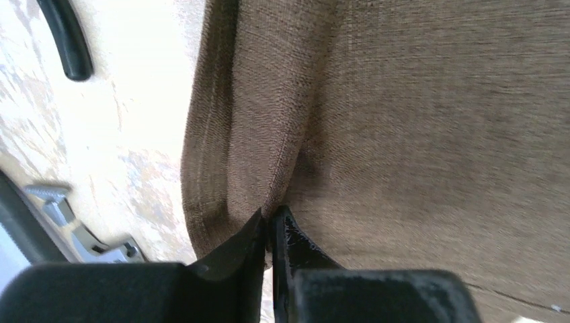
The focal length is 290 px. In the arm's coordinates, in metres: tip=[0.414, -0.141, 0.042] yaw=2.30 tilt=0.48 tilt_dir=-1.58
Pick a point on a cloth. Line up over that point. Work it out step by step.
Cloth: at (378, 117)
Going straight down, the gripper lands at: (287, 193)
Offset right in the image ≈ 0.042 m
Offset up in the image ≈ 0.051 m
Image right, in the arm's axes = (cos(yaw), sin(yaw)) = (cos(2.30), sin(2.30)) = (-0.666, 0.746)
Image up, in the arm's axes = (-sin(yaw), cos(yaw)) = (-0.746, -0.666)
Move = offset right · image right + offset up · image up = 0.042 · (-0.666, 0.746) + 0.051 · (-0.746, -0.666) = (-0.066, -0.003) m
Goal = tip + move = (0.414, -0.141) + (-0.066, -0.003) = (0.348, -0.144) m
Distance to move = √((-0.066)² + (-0.003)²) = 0.066 m
Lined up before moving (within 0.02 m)? 0.066 ≥ 0.02, so no
